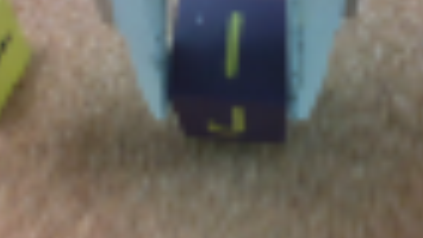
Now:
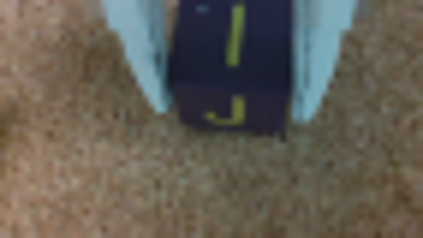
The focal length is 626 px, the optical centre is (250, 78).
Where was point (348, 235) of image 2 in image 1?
[347, 147]
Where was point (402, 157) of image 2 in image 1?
[393, 87]
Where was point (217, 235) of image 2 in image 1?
[227, 147]
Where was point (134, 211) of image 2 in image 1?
[151, 129]
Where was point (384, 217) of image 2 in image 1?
[379, 133]
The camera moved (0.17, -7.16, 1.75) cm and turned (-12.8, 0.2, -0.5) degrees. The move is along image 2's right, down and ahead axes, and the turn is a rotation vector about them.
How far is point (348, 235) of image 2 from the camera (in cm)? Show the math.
Match in image 1: (347, 147)
Lens distortion: small
Without the rotation = (347, 147) rotated by (12.8, -0.2, 0.5) degrees = (345, 7)
Parallax in y = 7 − 235 = -228 px
Pixels from centre = 7 − 78 = -71 px
Depth = (focal length × move down − pixels from centre × move ahead) ÷ parallax = (626 × (-7.16) − (-71) × 1.75) ÷ (-228) = (-4482.16 − (-124.25)) ÷ (-228) = -4357.91 ÷ (-228) = 19.1 cm
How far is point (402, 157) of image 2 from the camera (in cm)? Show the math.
Match in image 1: (393, 87)
Lens distortion: small
Without the rotation = (393, 87) rotated by (12.8, -0.2, 0.5) degrees = (394, -53)
Parallax in y = -53 − 157 = -210 px
Pixels from centre = -53 − 78 = -131 px
Depth = (focal length × move down − pixels from centre × move ahead) ÷ parallax = (626 × (-7.16) − (-131) × 1.75) ÷ (-210) = (-4482.16 − (-229.25)) ÷ (-210) = -4252.91 ÷ (-210) = 20.3 cm
